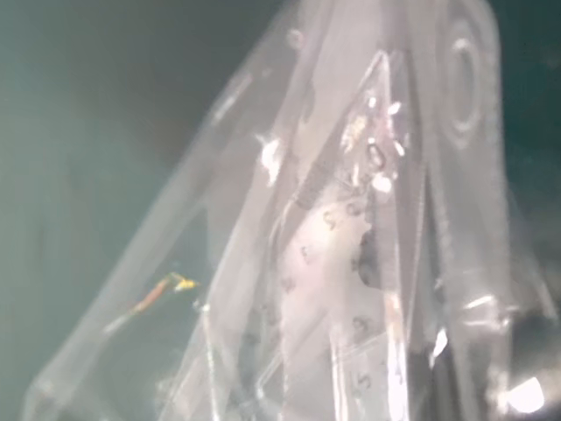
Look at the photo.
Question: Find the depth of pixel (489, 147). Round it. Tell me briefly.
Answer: It's roughly 3 inches from the lens.

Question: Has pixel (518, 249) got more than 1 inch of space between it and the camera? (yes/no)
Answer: yes

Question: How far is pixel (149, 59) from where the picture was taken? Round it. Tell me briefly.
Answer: 6 inches, roughly.

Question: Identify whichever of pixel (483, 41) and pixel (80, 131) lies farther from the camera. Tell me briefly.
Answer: I think pixel (80, 131).

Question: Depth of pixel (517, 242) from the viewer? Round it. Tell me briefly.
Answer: Depth: 3 inches.

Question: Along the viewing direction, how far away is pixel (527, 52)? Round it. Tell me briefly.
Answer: The depth is 3 inches.

